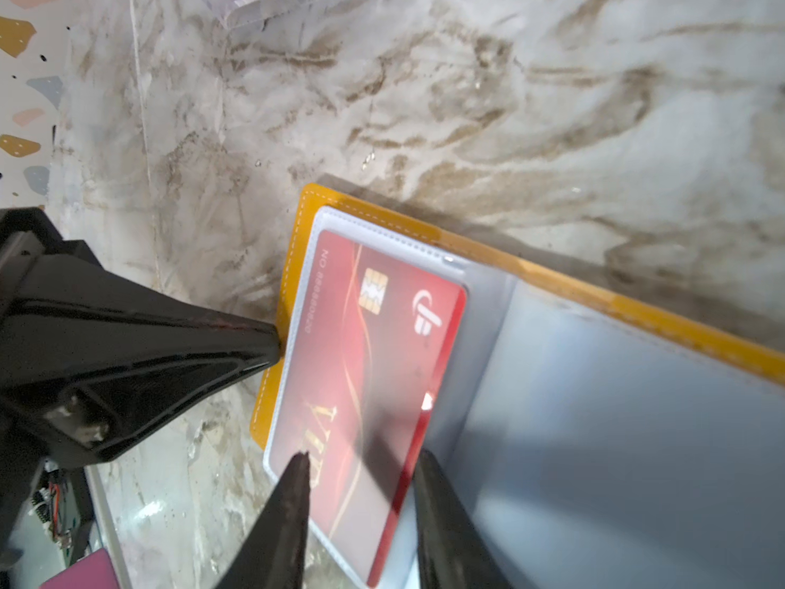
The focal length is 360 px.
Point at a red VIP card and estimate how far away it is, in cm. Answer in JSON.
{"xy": [382, 314], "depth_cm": 9.6}
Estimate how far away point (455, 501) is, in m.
0.075
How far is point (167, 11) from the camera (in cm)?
22.6
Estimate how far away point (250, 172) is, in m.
0.164
